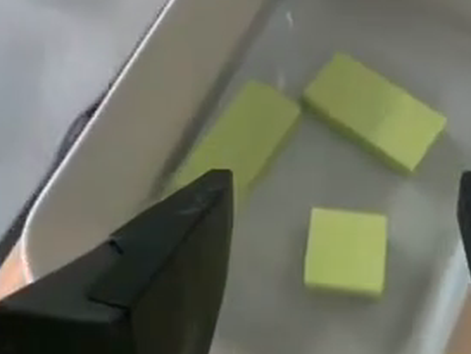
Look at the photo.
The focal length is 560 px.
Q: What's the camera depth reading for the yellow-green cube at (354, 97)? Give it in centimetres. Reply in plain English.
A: Measured from the camera, the yellow-green cube at (354, 97) is 25.5 cm away.
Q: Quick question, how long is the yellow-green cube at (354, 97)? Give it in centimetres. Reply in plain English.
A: The length of the yellow-green cube at (354, 97) is about 5.9 cm.
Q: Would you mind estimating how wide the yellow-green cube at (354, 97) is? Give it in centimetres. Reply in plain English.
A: For the yellow-green cube at (354, 97), the width is 3.0 cm.
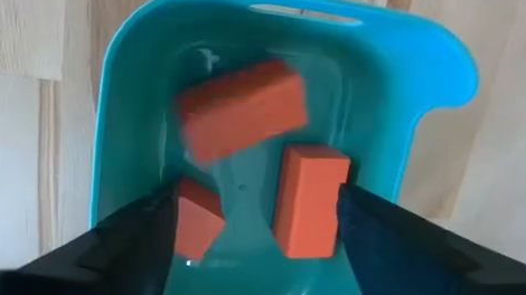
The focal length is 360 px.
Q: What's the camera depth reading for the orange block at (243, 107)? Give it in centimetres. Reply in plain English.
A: Measured from the camera, the orange block at (243, 107) is 17.2 cm away.
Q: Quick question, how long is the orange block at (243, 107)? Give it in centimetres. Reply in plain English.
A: The length of the orange block at (243, 107) is about 6.2 cm.
